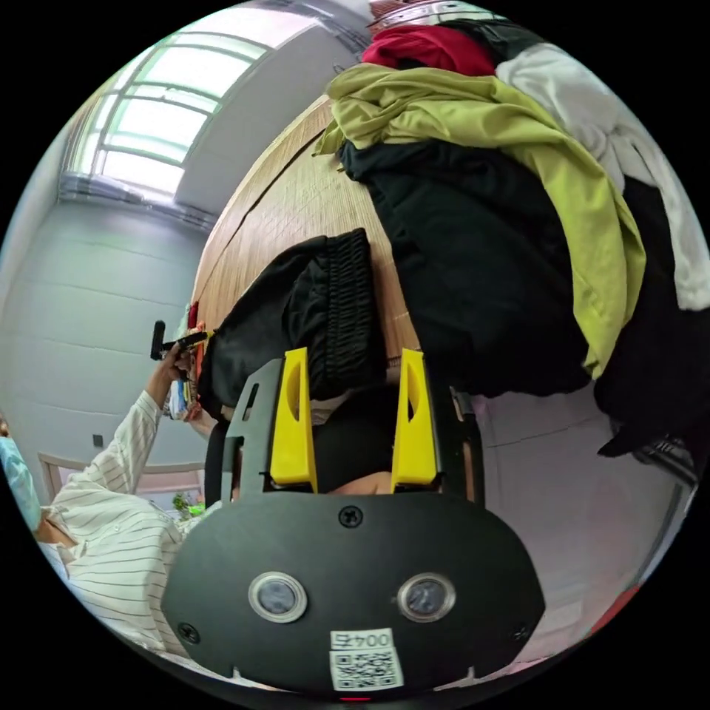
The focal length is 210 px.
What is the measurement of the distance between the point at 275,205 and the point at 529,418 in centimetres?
103.4

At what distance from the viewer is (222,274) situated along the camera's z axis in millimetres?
743

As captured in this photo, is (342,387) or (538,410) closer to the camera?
(342,387)

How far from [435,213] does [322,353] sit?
0.607 feet

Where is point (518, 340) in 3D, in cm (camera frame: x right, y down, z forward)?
(12.0, -1.5, 12.6)

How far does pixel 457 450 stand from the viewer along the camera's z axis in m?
0.067

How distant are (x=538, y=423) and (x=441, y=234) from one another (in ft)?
2.215

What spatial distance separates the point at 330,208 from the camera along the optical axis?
30.9cm

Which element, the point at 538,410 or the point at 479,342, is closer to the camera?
the point at 479,342

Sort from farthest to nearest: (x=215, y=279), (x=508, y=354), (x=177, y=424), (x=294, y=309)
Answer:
(x=177, y=424)
(x=215, y=279)
(x=294, y=309)
(x=508, y=354)

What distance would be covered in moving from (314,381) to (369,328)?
0.076 metres

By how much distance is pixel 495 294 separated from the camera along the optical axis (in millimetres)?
134

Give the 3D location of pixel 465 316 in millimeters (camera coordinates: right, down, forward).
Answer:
(89, -36, 153)

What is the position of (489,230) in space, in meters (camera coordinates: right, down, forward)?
(0.112, -0.109, 0.131)

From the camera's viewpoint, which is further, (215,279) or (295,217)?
(215,279)

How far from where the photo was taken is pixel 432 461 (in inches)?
2.51

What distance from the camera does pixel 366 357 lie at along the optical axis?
0.178m

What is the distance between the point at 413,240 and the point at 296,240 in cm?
27.6

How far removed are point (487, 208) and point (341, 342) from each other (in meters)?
0.184

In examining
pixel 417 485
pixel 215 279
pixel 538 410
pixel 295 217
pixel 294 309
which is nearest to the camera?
pixel 417 485

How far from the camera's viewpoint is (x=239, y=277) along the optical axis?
0.567 meters

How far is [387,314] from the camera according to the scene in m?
0.211

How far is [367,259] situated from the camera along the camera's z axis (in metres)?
0.205
